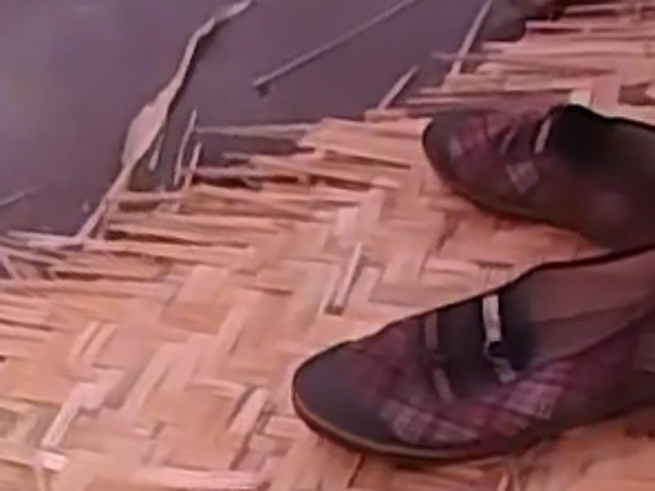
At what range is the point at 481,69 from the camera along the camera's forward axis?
1065 millimetres

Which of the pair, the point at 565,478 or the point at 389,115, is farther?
the point at 389,115

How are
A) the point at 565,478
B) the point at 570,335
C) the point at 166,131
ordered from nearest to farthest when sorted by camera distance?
the point at 565,478 < the point at 570,335 < the point at 166,131

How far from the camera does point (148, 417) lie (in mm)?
822

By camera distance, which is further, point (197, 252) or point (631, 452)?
point (197, 252)

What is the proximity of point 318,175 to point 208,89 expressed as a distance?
310mm

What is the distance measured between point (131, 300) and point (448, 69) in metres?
0.349

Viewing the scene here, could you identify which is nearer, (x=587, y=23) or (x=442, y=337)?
(x=442, y=337)

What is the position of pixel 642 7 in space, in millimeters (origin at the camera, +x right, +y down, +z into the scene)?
(266, -201, 1061)

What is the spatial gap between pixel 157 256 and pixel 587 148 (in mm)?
335

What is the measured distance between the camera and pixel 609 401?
702mm

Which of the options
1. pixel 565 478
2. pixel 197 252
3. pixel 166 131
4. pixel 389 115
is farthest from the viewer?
pixel 166 131

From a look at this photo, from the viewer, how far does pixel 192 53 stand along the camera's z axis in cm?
129.8

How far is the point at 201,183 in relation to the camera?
3.453ft

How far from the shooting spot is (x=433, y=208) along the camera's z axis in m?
0.930

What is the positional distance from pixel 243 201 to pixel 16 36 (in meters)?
0.660

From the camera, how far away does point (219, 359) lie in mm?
853

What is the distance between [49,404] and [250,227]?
0.209 meters

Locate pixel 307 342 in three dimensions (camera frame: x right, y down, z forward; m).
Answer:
(-0.013, 0.065, 0.850)

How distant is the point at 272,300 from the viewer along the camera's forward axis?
0.888 meters

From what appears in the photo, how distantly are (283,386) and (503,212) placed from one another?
0.201 meters

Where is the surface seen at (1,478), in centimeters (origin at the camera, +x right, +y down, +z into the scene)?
(-20.2, 14.5, 79.4)

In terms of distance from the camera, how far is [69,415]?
833 millimetres
